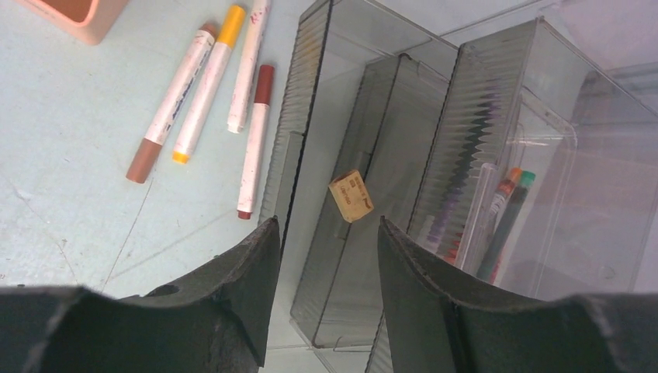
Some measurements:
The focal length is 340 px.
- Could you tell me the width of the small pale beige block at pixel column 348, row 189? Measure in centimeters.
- around 2.3 centimeters
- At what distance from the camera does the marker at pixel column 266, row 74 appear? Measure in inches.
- around 10.2 inches
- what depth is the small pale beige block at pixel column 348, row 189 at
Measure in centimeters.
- around 23.8 centimeters
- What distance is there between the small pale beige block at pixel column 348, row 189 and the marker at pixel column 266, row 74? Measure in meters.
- around 0.112 meters
